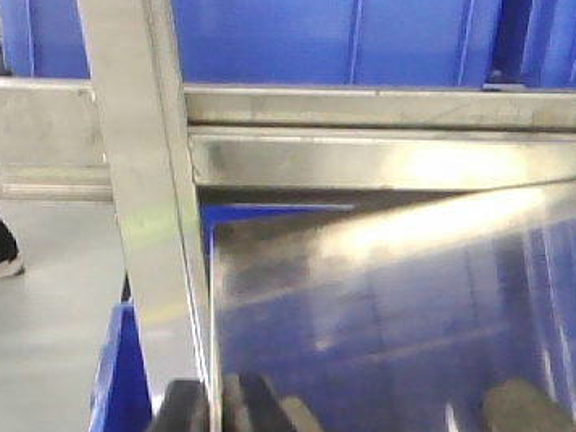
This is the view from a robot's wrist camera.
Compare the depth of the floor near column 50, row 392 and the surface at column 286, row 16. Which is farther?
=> The floor near column 50, row 392.
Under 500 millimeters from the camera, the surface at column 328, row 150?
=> No.
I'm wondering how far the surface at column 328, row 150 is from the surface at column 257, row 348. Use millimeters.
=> 214 millimeters.
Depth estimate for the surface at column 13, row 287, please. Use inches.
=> 88.8 inches.
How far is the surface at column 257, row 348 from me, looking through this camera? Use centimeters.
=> 45.5 centimeters.
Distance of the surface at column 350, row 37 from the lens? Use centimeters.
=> 71.3 centimeters.
